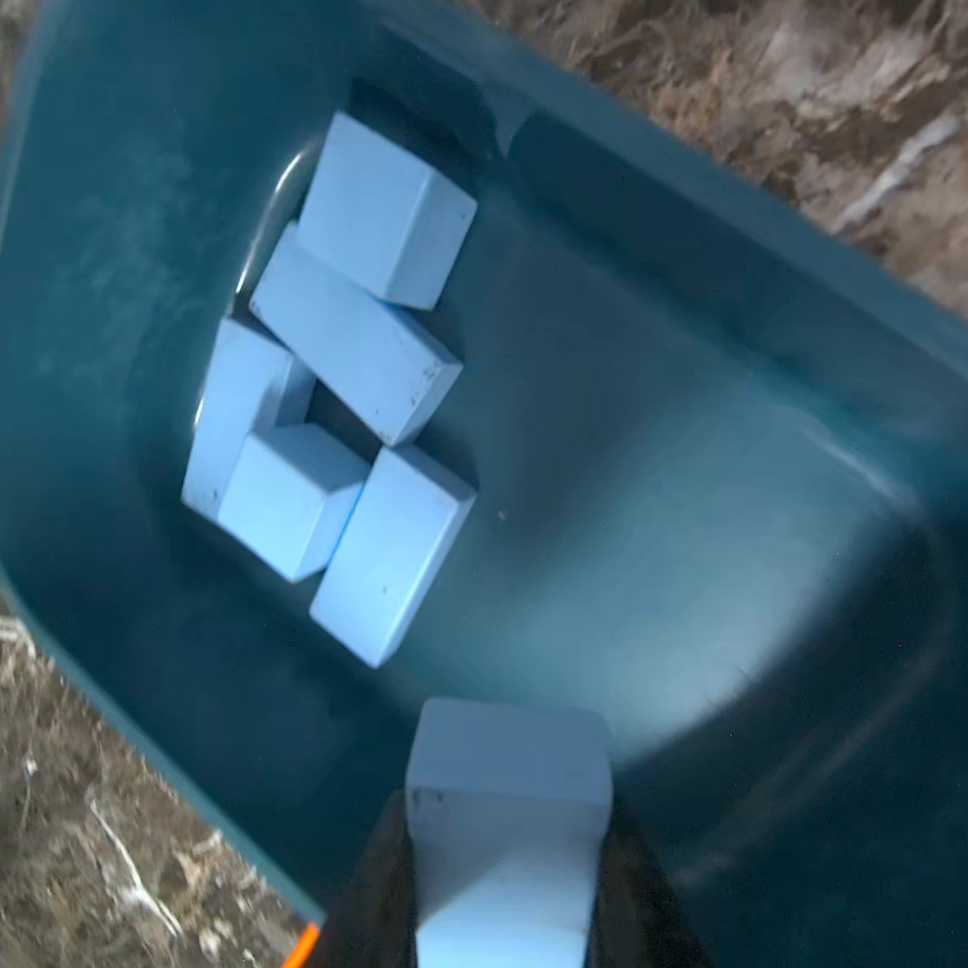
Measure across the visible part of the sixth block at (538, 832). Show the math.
Real size ≈ 2.9 cm
Edges: (408, 832), (609, 832)
Size in pixels = 609 − 408 = 201 px
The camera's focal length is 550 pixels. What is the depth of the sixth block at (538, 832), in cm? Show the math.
Distance from the camera = focal length × real size ÷ size in pixels = 550 × 2.9 ÷ 201 = 7.9 cm
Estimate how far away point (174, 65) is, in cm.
12.1
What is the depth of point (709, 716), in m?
0.157
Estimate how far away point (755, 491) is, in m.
0.142
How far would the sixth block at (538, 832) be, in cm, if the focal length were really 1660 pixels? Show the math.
Distance from the camera = focal length × real size ÷ size in pixels = 1660 × 2.9 ÷ 201 = 24.0 cm
